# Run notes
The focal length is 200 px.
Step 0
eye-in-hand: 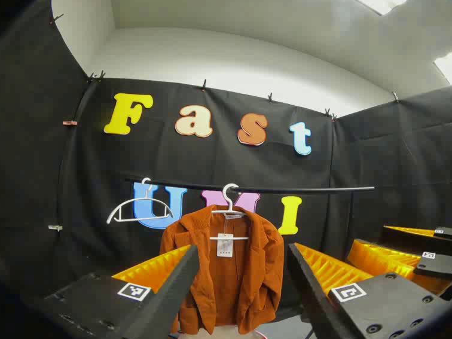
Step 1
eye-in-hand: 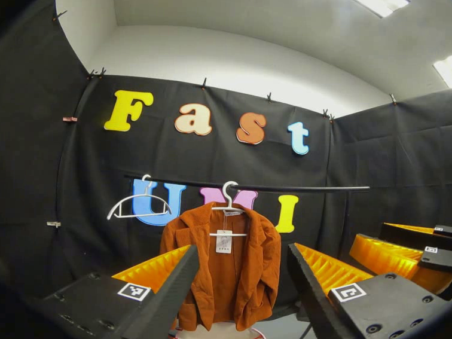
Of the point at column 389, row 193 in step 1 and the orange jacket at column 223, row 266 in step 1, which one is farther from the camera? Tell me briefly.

It would be the point at column 389, row 193 in step 1.

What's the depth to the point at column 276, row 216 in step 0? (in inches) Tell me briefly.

Around 45.1 inches.

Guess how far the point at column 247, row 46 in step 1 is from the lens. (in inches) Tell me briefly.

The depth is 72.9 inches.

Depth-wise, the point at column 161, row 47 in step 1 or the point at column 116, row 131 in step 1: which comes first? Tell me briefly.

The point at column 116, row 131 in step 1 is in front.

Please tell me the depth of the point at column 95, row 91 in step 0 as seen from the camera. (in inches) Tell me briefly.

Roughly 42.8 inches.

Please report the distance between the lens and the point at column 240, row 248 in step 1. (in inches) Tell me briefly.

The camera is 23.6 inches from the point at column 240, row 248 in step 1.

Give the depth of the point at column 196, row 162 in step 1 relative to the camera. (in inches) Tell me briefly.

45.6 inches or so.

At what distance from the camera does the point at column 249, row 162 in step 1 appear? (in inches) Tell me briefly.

Estimated at 47.7 inches.

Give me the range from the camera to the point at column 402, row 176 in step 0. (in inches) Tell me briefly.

Maybe 30.6 inches.

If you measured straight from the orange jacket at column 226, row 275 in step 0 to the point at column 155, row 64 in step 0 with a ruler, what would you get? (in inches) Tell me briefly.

Approximately 81.6 inches.

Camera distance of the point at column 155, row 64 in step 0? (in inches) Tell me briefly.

About 63.1 inches.

